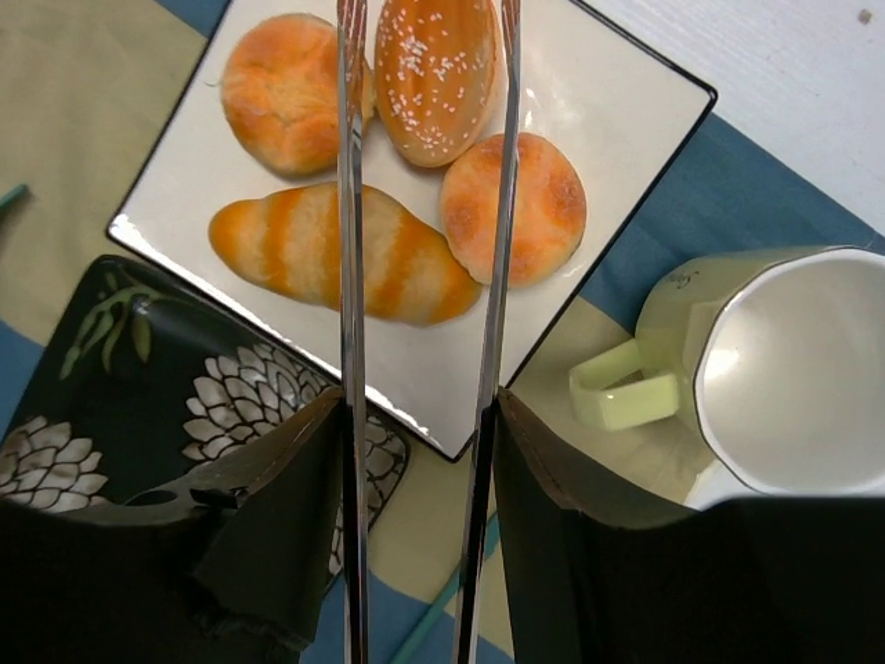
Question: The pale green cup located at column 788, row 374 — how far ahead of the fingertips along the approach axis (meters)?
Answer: 0.060m

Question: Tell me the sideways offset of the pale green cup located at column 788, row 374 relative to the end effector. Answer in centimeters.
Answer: Right: 16.1cm

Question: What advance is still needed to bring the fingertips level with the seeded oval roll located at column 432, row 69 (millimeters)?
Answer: 136mm

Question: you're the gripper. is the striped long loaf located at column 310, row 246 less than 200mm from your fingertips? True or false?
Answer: True

